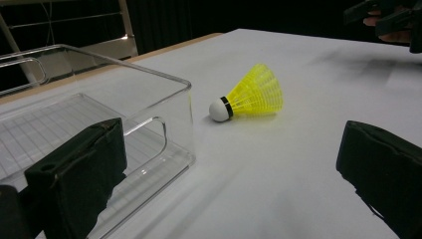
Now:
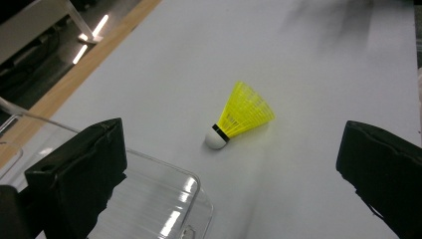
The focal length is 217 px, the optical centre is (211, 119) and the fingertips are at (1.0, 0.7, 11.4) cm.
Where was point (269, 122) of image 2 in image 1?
[277, 115]
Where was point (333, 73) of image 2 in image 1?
[349, 95]
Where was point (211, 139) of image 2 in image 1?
[215, 110]
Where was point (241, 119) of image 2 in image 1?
[251, 99]
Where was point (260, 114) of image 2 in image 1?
[271, 99]
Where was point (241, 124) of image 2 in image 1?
[249, 104]
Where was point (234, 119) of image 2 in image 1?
[244, 97]
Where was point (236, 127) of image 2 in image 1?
[243, 106]
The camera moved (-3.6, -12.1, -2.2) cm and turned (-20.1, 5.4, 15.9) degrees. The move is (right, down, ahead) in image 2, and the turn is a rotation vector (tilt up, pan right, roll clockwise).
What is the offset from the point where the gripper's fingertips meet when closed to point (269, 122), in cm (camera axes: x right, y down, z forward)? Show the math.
Match in image 1: (277, 115)
Lens distortion: small
Without the rotation = (277, 115) rotated by (20.1, -5.4, -15.9) degrees = (245, 20)
Disparity in y = 20 - 122 = -102 px
Pixels from centre = 20 - 119 = -99 px
Depth = (focal length * move down - pixels from centre * move ahead) / disparity = (217 * (-12.1) - (-99) * (-2.2)) / (-102) = (-2625.7 - 217.8) / (-102) = -2843.5 / (-102) = 27.9 cm
Right of the camera = (x - centre x) * depth / focal length = (269 - 211) * 27.9 / 217 = 7.5 cm
Down from the camera = (y - centre y) * depth / focal length = (122 - 119) * 27.9 / 217 = 0.4 cm
Offset = (right, down, depth) - fingertips = (7.5, 0.4, 27.9) - (1.0, 0.7, 11.4) = (6.5, -0.3, 16.5) cm
Would the fingertips close on that exact spot? no
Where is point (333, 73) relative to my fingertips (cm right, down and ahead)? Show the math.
Match in image 1: (349, 95)
Lens distortion: small
Without the rotation = (349, 95) rotated by (20.1, -5.4, -15.9) degrees = (315, -23)
Disparity in y = -23 - 73 = -96 px
Pixels from centre = -23 - 119 = -142 px
Depth = (focal length * move down - pixels from centre * move ahead) / disparity = (217 * (-12.1) - (-142) * (-2.2)) / (-96) = (-2625.7 - 312.4) / (-96) = -2938.1 / (-96) = 30.6 cm
Right of the camera ~ 17.5 cm
Down from the camera ~ -6.6 cm
Offset = (right, down, depth) - fingertips = (17.5, -6.6, 30.6) - (1.0, 0.7, 11.4) = (16.5, -7.3, 19.2) cm
Would the fingertips close on that exact spot? no
